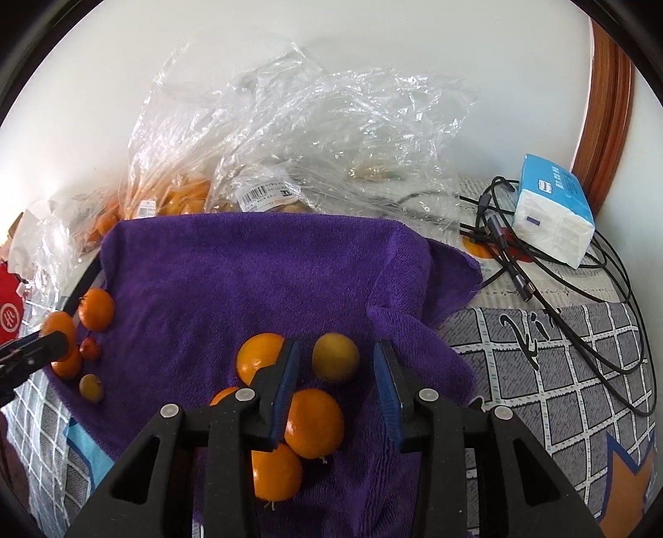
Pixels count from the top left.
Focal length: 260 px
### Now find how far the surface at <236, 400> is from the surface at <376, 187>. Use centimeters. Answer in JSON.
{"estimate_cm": 22.3}

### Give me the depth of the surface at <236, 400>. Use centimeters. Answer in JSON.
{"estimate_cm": 7.2}

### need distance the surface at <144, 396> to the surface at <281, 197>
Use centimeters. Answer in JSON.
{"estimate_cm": 19.9}

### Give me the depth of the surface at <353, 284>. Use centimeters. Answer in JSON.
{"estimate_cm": 17.7}

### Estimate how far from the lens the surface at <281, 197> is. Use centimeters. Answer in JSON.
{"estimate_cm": 21.4}

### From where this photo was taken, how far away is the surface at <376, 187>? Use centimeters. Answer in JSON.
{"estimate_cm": 23.8}

